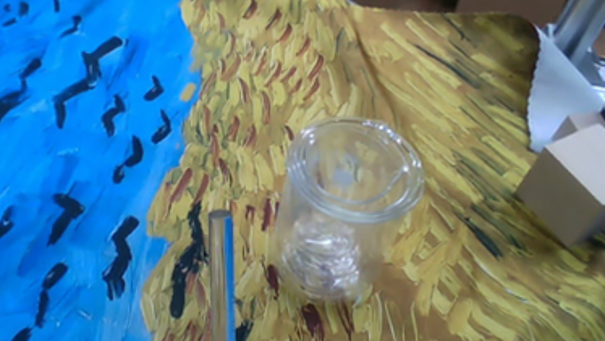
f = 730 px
Q: Estimate depth: the surface at (319, 197). (in cm) Roughly is fine. Leave out the unit.
A: 43
Q: I'd like to know which is nearer the camera: the wooden block at (583, 185) or the surface at (586, 105).
A: wooden block at (583, 185)
Q: The surface at (300, 272) and the surface at (191, 99): which one is nearer to the camera?
A: surface at (300, 272)
Q: What is the depth value of the surface at (461, 115), in cm? Roughly is fine. Leave out the unit.
A: 65
Q: Between the wooden block at (583, 185) and the surface at (300, 272), how far is it, in cm? Roughly is fine. Leave out the unit.
A: 21
Q: Can you tell how far the surface at (439, 60) is from the camera, in cm? Roughly is fine. Leave out the unit.
A: 69
